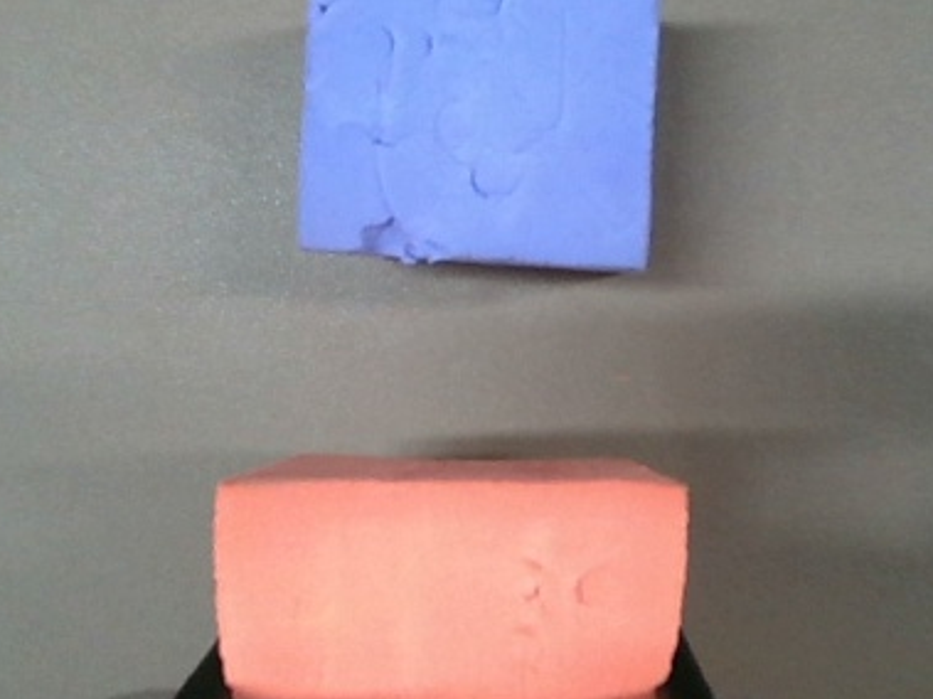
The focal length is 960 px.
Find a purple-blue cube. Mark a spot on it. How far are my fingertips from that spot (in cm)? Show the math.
Where the fingertips would meet: pixel (460, 681), depth ≈ 16.4 cm
Purple-blue cube: pixel (481, 129), depth ≈ 16.5 cm
Ahead = object depth - fingertip depth = 16.5 - 16.4 = 0.1 cm
Right of the fingertips ≈ 0.4 cm
Down from the fingertips ≈ -9.5 cm
Total distance = sqrt(ahead^2 + right^2 + down^2) = sqrt(0.1^2 + 0.4^2 + (-9.5)^2) = 9.5 cm
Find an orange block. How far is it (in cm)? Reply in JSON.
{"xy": [446, 574], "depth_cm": 12.7}
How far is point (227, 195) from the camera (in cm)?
22.9
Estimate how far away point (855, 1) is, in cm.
21.5
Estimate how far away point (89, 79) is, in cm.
23.0
